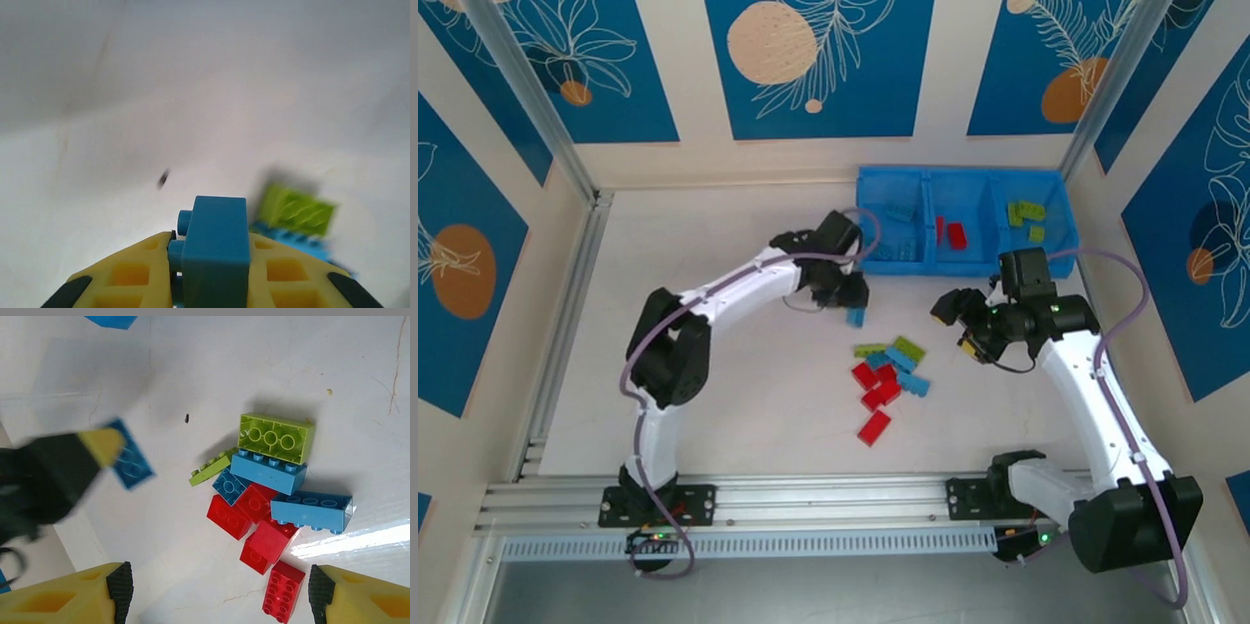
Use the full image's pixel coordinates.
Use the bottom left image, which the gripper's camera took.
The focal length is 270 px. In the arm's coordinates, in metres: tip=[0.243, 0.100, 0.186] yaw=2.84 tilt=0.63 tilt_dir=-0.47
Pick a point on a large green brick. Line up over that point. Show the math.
Large green brick: at (276, 438)
Spot straight below the gripper: (342, 460)
Offset right in the image: about -0.050 m
Offset up in the image: about 0.017 m
Image right, in the arm's axes = (cos(yaw), sin(yaw)) = (cos(2.84), sin(2.84)) = (-0.955, 0.297)
Image up, in the arm's axes = (-sin(yaw), cos(yaw)) = (-0.297, -0.955)
Move = offset right * image right + offset up * image up = -0.050 * (-0.955, 0.297) + 0.017 * (-0.297, -0.955) = (0.043, -0.031) m
New position = tip + move = (0.243, 0.100) + (0.043, -0.031) = (0.286, 0.069) m
Length of the move = sqrt(0.043^2 + (-0.031)^2) = 0.053 m
Lined up before the move (within 0.02 m)? 0.053 >= 0.02, so no
